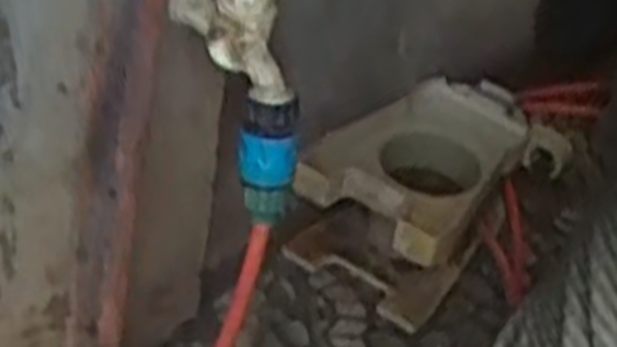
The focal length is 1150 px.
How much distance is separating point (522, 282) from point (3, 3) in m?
0.651

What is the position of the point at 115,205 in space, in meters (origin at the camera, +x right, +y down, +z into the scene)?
(-0.123, 0.021, 0.727)

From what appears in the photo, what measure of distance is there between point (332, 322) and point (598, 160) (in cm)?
39.5

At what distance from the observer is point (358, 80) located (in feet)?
3.531

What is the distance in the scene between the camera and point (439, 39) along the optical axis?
1157 mm

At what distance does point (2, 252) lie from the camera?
2.503 feet

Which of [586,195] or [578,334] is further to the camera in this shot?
[586,195]

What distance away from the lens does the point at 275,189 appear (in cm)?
66.4

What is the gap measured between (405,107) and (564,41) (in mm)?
261

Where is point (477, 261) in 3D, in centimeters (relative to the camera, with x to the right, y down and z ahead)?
(16.5, 8.7, 113.7)

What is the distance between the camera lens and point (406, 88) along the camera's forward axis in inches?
45.16

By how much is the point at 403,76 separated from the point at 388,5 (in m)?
0.096

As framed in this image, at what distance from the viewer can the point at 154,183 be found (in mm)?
817

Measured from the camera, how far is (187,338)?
3.330 feet

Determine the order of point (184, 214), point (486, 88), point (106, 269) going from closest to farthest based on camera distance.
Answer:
1. point (106, 269)
2. point (184, 214)
3. point (486, 88)

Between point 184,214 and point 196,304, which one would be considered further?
point 196,304

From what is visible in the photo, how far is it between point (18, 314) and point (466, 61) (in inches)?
23.25

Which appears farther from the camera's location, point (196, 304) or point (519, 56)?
point (519, 56)

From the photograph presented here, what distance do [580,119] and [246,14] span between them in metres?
0.842

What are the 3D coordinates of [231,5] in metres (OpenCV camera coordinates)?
(-0.042, -0.092, 0.634)

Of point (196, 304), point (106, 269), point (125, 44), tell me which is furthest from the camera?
point (196, 304)

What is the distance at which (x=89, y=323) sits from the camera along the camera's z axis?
0.782 metres

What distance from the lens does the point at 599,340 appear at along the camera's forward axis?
0.856ft
